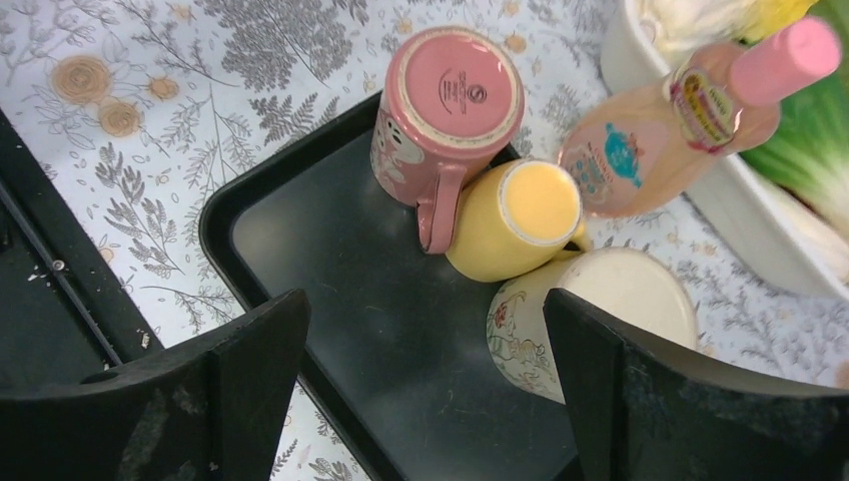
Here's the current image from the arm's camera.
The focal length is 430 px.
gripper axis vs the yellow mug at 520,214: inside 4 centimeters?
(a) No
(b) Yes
(a)
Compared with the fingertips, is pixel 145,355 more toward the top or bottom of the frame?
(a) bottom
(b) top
(a)
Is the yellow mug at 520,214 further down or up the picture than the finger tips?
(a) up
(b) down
(a)
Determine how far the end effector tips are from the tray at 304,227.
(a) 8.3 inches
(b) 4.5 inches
(a)
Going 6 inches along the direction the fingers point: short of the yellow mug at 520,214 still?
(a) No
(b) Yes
(a)
